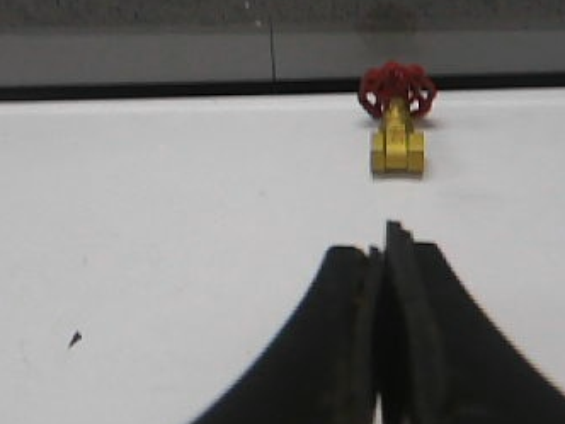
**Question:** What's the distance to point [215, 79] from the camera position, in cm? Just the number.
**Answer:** 61.8

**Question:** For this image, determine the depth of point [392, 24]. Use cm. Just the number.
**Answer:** 57.6

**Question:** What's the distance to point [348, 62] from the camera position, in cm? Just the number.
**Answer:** 60.2

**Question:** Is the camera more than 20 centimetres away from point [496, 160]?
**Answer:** Yes.

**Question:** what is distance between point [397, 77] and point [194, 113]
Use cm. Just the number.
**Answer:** 15.2

